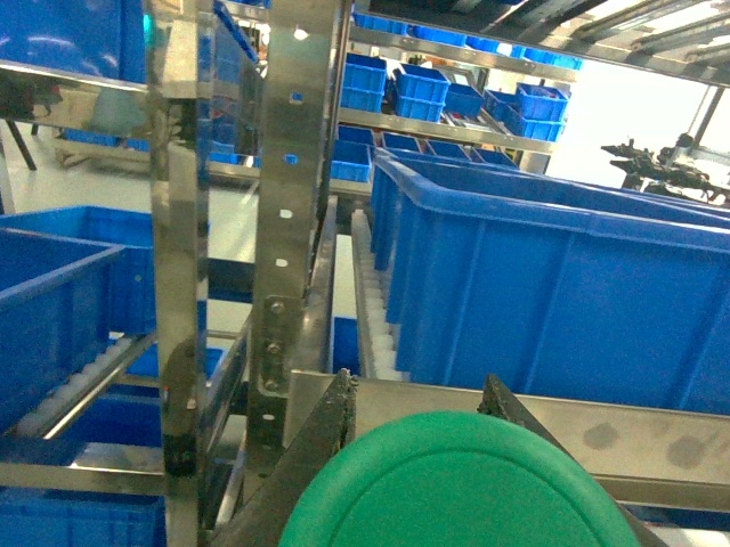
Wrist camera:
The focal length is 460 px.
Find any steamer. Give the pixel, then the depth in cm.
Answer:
This photo doesn't show any steamer.
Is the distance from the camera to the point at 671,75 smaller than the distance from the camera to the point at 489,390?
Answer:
nope
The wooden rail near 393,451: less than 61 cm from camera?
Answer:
I don't see a wooden rail.
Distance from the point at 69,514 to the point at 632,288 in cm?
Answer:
Roughly 74.6 cm.
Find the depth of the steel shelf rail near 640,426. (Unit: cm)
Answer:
37.3 cm or so.
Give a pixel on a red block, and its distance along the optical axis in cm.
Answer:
I'd need a view that shows the red block, and this one doesn't.
